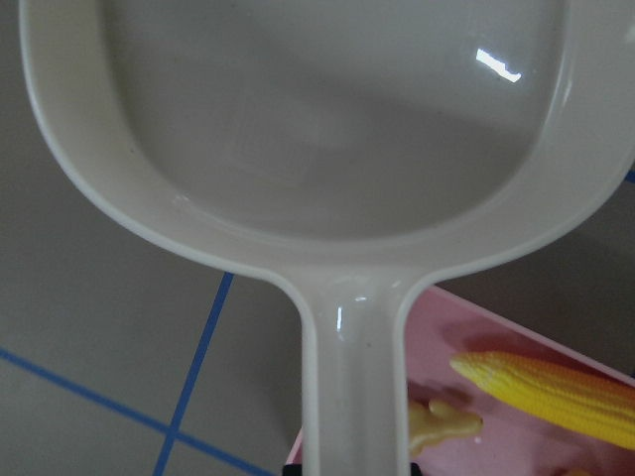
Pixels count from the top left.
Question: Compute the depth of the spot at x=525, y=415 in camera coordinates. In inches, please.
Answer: around 17 in

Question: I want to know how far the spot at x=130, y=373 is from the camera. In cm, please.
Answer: around 50 cm

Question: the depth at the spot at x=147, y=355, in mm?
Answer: around 498 mm

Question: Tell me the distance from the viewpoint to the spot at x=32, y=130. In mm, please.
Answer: around 499 mm

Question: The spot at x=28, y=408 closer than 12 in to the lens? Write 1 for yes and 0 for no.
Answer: 0

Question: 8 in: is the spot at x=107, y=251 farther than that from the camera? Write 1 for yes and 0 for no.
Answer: 1

